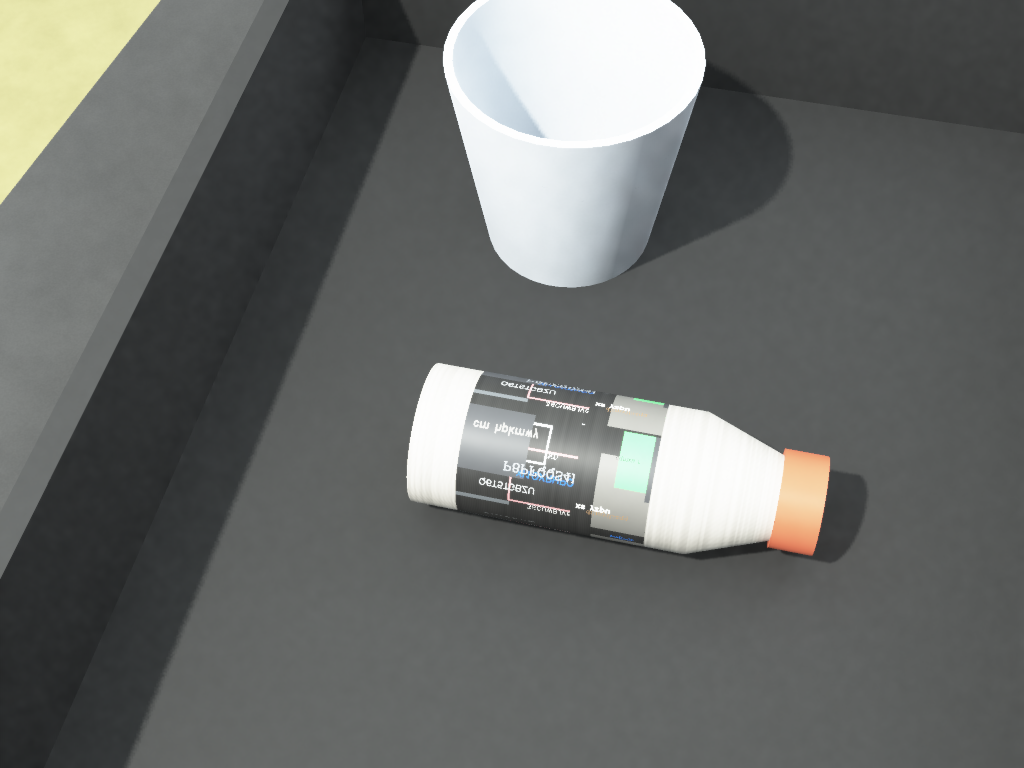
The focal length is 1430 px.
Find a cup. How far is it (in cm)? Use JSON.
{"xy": [572, 96], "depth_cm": 51.4}
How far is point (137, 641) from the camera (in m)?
0.427
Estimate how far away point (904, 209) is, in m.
0.526
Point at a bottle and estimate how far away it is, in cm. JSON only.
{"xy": [607, 466], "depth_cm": 41.4}
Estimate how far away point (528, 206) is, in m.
0.467
